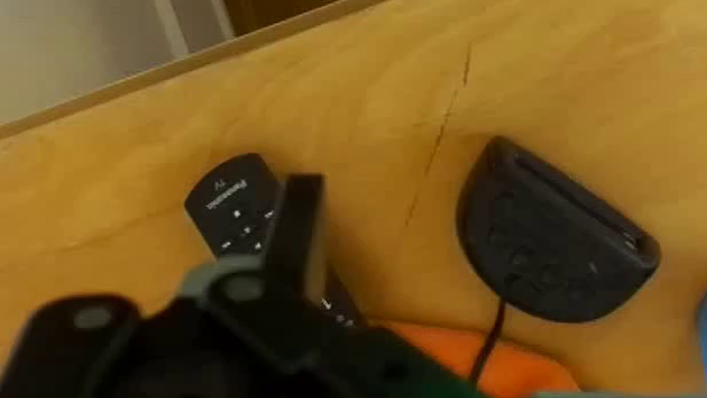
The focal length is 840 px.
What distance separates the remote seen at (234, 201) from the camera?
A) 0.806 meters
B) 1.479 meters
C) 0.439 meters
C
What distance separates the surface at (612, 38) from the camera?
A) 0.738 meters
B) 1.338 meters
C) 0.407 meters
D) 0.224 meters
C
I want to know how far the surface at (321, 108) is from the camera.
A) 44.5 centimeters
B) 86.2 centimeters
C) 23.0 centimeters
A
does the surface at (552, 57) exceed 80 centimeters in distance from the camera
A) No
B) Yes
A
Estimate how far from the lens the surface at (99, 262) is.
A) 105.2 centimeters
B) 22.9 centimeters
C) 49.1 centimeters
C
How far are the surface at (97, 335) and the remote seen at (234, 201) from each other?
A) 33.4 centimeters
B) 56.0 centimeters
A
